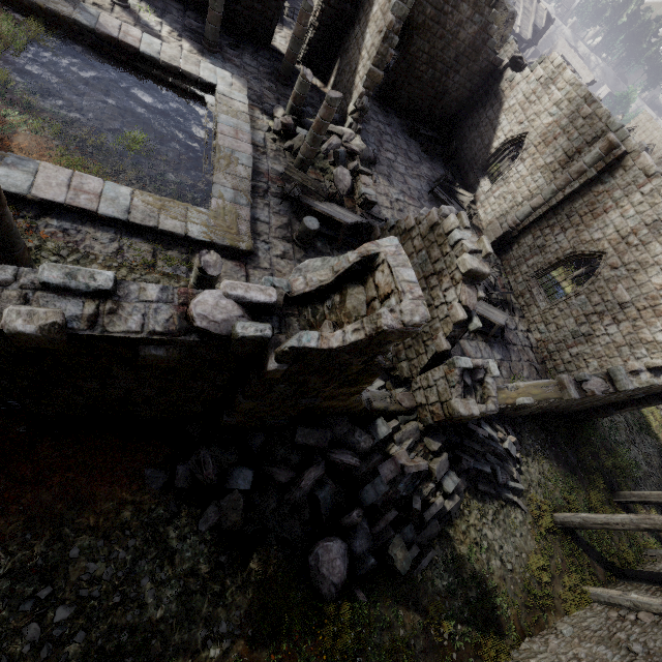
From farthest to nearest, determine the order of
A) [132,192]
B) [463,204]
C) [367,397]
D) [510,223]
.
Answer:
[463,204] → [510,223] → [132,192] → [367,397]

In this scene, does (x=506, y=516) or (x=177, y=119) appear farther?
(x=177, y=119)

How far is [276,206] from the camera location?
12117mm

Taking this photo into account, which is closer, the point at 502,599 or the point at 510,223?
the point at 502,599

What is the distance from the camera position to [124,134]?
35.1 feet

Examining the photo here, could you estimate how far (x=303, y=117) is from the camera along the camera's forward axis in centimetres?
1512

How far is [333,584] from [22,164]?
1192 centimetres

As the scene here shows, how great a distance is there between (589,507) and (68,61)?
24159 millimetres

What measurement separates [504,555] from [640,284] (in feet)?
38.2

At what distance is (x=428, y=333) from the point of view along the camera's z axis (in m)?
9.80

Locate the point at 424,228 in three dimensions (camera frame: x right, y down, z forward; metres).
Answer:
(2.92, -3.21, 10.34)

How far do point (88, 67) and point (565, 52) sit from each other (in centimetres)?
7519

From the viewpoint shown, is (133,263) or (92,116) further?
(92,116)

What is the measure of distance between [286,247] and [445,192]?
1257cm

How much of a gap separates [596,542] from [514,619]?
5.44m

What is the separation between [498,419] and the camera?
1159 cm

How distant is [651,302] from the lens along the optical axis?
12812 mm

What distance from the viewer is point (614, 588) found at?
10664 mm

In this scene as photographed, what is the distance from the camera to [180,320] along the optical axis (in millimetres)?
3768

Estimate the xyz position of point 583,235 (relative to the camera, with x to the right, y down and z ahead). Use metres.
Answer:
(11.53, -4.36, 15.09)

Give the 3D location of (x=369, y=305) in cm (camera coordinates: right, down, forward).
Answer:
(49, -32, 414)

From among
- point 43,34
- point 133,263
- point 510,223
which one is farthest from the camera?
point 510,223

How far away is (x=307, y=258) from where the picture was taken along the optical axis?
11.7m
